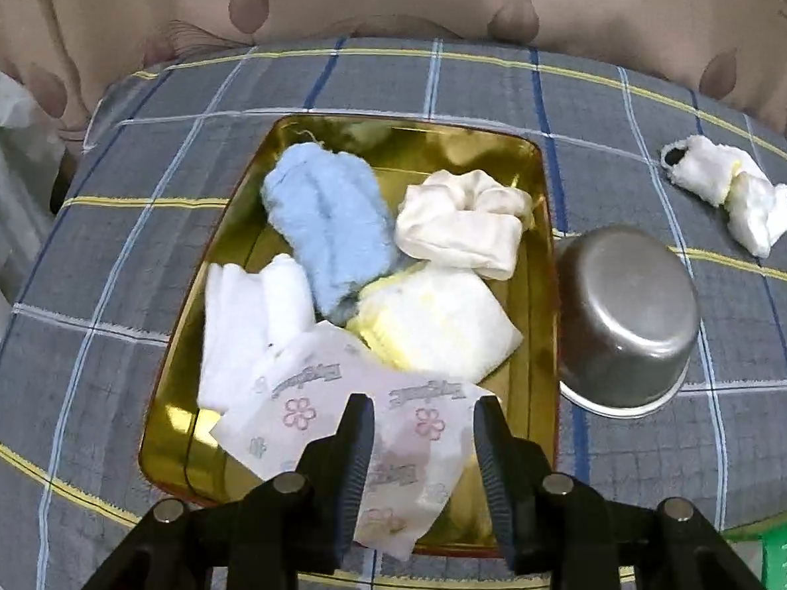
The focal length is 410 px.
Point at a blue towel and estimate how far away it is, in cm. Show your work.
Position in the image: (326, 227)
Edge pixels: (292, 248), (383, 198)
Span in the image = √((383 - 292)² + (248 - 198)²) = 104 px
Actual span ≈ 6.1 cm
Distance from the camera = focal length · actual span / span in the image = 410 · 6.1 / 104 = 24.0 cm
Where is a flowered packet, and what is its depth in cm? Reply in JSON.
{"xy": [408, 430], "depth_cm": 15.6}
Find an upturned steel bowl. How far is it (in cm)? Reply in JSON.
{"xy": [628, 317], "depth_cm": 19.5}
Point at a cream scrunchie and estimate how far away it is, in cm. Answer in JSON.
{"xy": [462, 227], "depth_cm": 20.5}
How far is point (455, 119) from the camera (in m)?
0.32
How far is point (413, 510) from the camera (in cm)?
14.0
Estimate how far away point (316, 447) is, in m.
0.09
